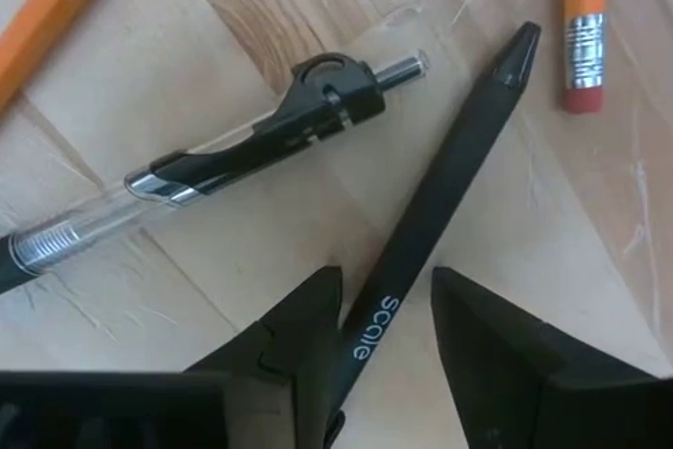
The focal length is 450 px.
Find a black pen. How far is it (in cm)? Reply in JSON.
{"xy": [500, 85], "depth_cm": 8.9}
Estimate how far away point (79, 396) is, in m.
0.035
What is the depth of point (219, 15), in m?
0.088
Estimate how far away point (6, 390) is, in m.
0.035
